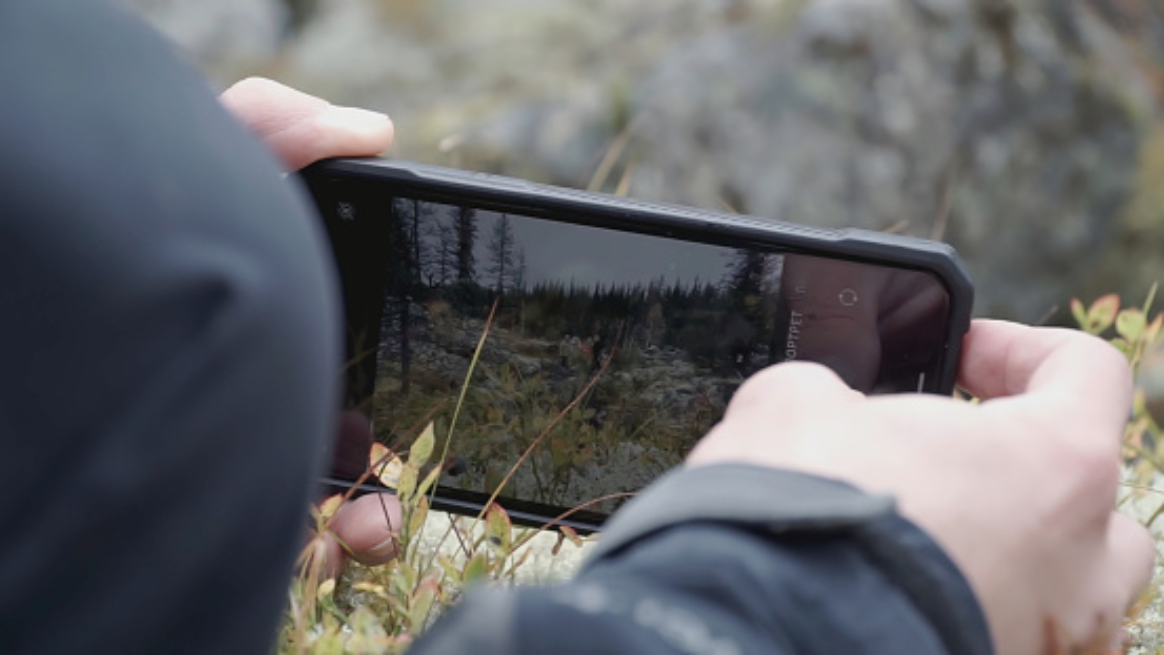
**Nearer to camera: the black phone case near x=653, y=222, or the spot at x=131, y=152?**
The spot at x=131, y=152

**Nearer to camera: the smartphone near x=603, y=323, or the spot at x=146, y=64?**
The spot at x=146, y=64

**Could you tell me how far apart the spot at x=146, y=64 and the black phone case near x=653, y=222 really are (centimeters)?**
About 18.1 cm

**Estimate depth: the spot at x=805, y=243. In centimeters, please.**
About 42.0 cm

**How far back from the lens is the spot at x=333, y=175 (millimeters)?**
About 434 mm

